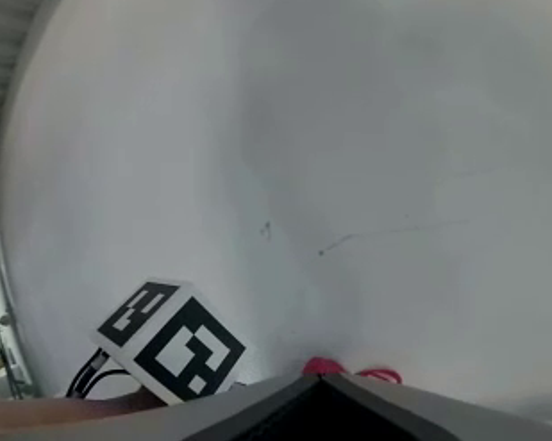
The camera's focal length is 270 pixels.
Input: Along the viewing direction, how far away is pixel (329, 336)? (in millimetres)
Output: 256 millimetres.
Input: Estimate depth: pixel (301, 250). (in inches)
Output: 10.4 inches.
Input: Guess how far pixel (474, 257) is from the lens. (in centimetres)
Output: 17.6 centimetres.
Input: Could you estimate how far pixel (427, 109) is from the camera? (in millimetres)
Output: 187 millimetres.
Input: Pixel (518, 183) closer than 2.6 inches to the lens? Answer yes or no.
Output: No.
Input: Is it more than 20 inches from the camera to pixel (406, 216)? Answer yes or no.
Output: No.
